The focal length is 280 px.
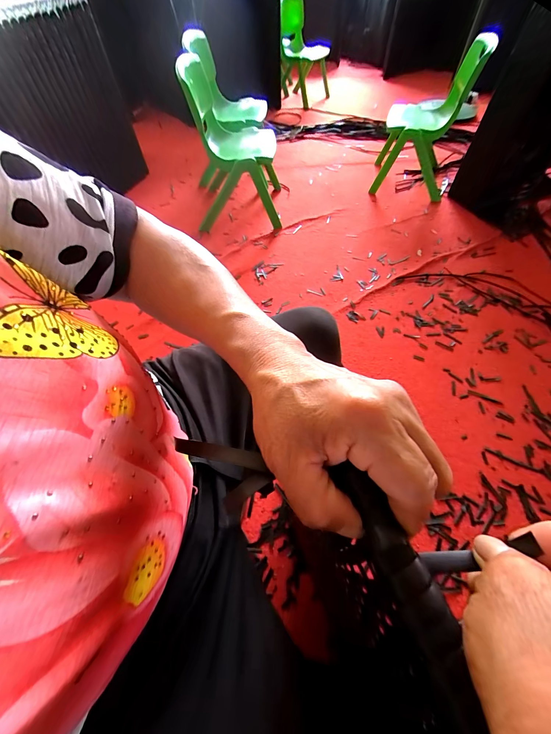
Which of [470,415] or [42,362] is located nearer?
[42,362]

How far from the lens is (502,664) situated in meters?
0.083

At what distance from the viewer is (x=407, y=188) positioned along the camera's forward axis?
1.449m

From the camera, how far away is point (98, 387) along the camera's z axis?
0.552ft

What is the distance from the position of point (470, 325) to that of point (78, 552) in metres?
1.172

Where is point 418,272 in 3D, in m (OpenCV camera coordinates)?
(0.570, -0.378, 1.135)

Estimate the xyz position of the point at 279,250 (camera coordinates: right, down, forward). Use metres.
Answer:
(0.019, -0.523, 1.277)

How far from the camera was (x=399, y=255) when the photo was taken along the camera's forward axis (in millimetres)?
1190

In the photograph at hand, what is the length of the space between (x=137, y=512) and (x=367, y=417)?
0.509 ft

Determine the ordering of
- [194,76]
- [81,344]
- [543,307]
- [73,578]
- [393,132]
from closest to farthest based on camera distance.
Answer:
1. [73,578]
2. [81,344]
3. [543,307]
4. [194,76]
5. [393,132]

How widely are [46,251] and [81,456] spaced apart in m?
0.131

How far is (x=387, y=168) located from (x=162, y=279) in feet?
5.254

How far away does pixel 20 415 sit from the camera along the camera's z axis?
5.27 inches

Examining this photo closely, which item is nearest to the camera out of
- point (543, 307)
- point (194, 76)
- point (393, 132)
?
point (543, 307)

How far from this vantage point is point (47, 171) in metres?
0.179

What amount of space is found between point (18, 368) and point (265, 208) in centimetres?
140.1

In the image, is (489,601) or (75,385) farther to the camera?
(75,385)

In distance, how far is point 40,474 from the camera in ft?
0.442

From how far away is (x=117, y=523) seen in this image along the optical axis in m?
0.163

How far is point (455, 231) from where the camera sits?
1.276 meters

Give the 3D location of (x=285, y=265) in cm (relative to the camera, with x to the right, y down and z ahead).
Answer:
(4.2, -44.0, 122.6)

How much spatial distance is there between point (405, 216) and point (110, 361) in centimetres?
151.8
